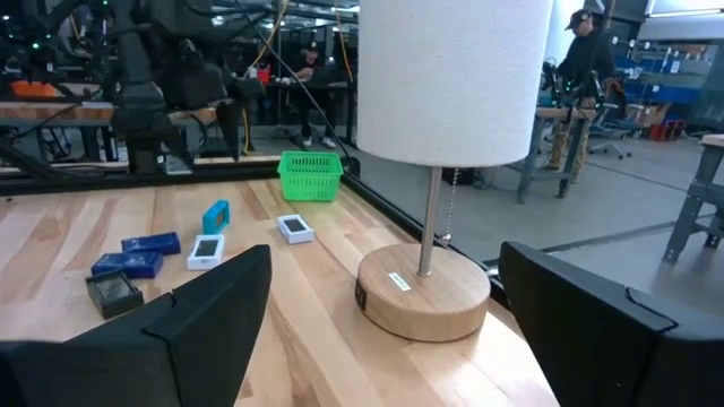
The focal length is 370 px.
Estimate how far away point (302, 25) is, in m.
4.286
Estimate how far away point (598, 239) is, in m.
2.691
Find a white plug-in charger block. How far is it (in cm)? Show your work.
Pixel: (205, 259)
Edge pixels: (191, 252), (223, 252)
Size in the image = 223 - 191 = 32 px
Physical size ~ 3.7 cm
Distance = focal length * physical size / size in the image = 370 * 3.7 / 32 = 42.8 cm
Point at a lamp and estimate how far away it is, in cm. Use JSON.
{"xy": [450, 51], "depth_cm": 25.2}
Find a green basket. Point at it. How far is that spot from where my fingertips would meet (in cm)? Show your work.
Where the fingertips would meet: at (394, 266), depth ~ 10.9 cm
Green basket: at (312, 179), depth ~ 64.0 cm
Forward = object depth - fingertip depth = 64.0 - 10.9 = 53.1 cm
Right of the fingertips ~ -8.9 cm
Down from the fingertips ~ -6.0 cm
Straight-line distance = sqrt(forward**2 + right**2 + down**2) = sqrt(53.1**2 + (-8.9)**2 + (-6.0)**2) = 54.2 cm
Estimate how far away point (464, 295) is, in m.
0.358
